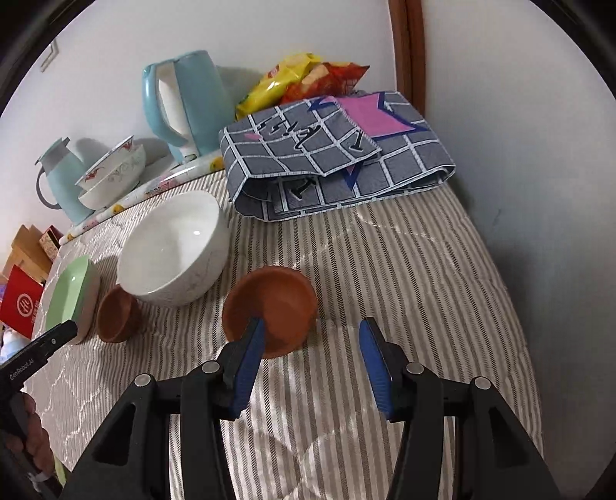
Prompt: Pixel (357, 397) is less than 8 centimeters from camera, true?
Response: no

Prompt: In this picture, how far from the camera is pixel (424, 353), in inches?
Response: about 6 inches

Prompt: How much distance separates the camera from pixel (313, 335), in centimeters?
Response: about 17 centimeters

